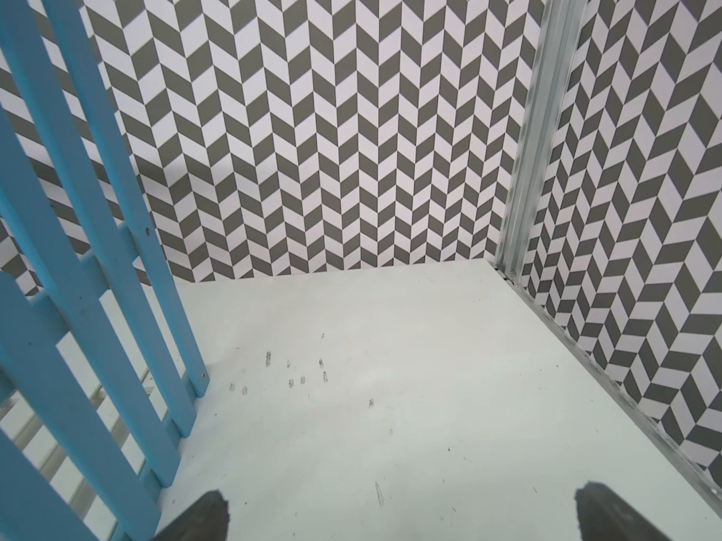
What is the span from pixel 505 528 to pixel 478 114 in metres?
0.416

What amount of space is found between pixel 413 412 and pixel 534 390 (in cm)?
12.1

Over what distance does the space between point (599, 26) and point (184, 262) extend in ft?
1.723

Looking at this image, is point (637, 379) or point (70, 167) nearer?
point (70, 167)

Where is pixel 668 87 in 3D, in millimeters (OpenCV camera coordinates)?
(261, -145, 296)

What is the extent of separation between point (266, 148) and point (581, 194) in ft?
1.193

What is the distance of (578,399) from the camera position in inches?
12.25

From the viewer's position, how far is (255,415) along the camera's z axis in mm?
287

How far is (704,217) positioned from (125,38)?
534 millimetres

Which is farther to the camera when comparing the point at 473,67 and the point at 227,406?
the point at 473,67

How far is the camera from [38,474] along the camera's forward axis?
0.430 ft

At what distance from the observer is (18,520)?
0.119 metres

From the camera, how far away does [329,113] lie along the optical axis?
0.419 meters

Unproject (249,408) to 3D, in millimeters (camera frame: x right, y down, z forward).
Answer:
(-92, 109, 293)

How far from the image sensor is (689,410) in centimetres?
29.1

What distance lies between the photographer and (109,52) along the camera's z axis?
365mm

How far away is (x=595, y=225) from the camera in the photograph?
37.9cm

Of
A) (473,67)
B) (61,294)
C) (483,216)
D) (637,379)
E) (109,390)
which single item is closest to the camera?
(61,294)

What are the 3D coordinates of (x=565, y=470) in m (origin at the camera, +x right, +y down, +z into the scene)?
(0.156, 0.142, 0.251)

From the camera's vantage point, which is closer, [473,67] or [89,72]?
[89,72]

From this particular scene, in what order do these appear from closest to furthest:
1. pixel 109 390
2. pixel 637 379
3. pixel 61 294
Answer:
pixel 61 294, pixel 109 390, pixel 637 379

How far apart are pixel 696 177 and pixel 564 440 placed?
0.227 m

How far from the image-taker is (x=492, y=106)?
447 millimetres
